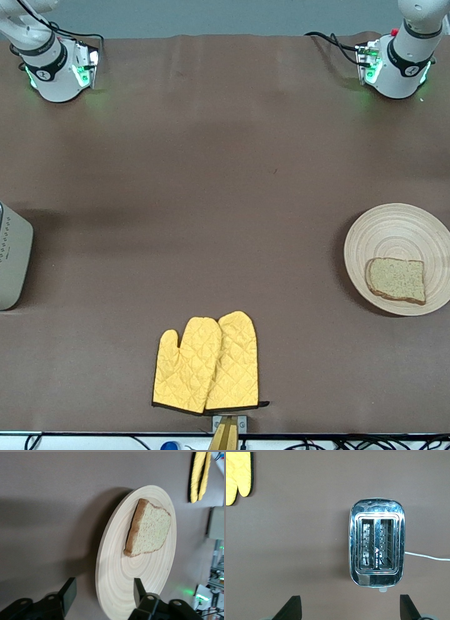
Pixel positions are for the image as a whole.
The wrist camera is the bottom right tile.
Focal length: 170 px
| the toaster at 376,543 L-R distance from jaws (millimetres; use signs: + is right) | 55 |
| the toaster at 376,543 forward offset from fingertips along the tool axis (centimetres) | 29.9 |
